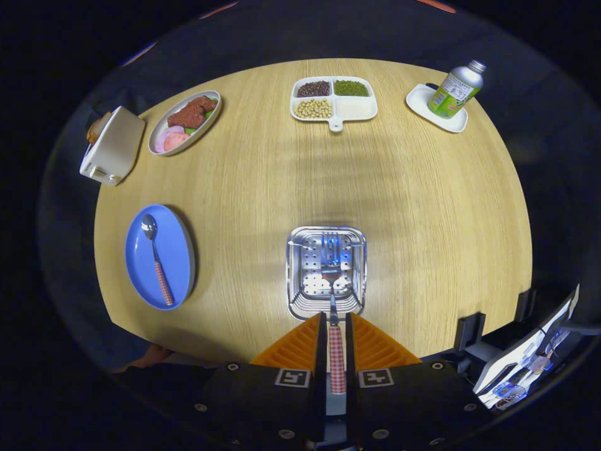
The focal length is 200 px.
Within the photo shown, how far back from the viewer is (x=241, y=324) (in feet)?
0.92

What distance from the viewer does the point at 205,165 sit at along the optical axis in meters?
0.33

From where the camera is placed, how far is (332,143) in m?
0.29

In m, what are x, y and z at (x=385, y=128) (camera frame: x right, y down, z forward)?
(0.132, -0.188, 0.284)

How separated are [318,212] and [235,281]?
6.73 inches

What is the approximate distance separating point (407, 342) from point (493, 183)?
0.35m

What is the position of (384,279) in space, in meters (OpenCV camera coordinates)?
(0.113, 0.085, 0.254)

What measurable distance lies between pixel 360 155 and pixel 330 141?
0.06 meters

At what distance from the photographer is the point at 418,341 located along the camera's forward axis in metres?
0.23

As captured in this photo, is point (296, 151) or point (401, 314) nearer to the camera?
point (401, 314)

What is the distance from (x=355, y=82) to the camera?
0.30 meters

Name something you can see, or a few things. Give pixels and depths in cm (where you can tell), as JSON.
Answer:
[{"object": "wooden bench", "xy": [420, 207], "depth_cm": 25.9}, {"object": "wire cutlery holder", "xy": [295, 294]}, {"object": "white divided tray", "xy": [364, 109], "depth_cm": 28.6}, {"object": "white toaster", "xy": [114, 145]}, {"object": "blue plate", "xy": [179, 263], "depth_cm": 30.2}, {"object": "fork", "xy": [332, 275]}]

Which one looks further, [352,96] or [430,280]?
[352,96]

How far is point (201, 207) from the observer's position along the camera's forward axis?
0.32m

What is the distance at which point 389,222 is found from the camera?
10.37 inches

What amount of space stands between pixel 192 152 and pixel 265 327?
0.38 meters

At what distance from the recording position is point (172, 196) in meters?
0.34
